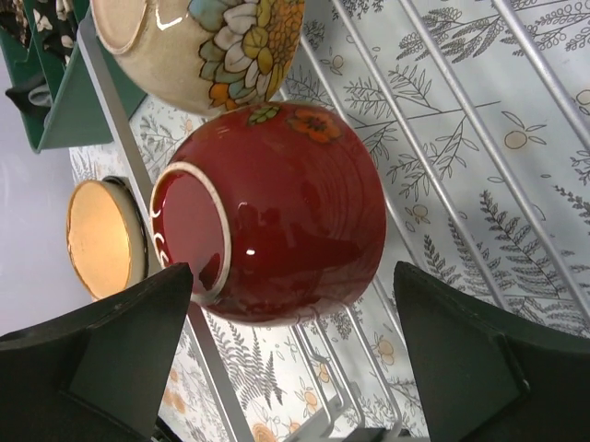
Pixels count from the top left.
**Question:** Camera-relative depth: does the tan bowl @ x=105, y=234 move closer or farther to get to the red bowl @ x=267, y=200?
**Answer:** Closer

**Question:** quick depth q: does the red bowl @ x=267, y=200 need to go farther from the cam or closer to the cam to get to the dish rack @ x=347, y=396?
**Answer:** Farther

**Question:** Getting the dish rack @ x=347, y=396 to the tan bowl @ x=105, y=234 means moving it which way on screen, right or left?
**Answer:** Left

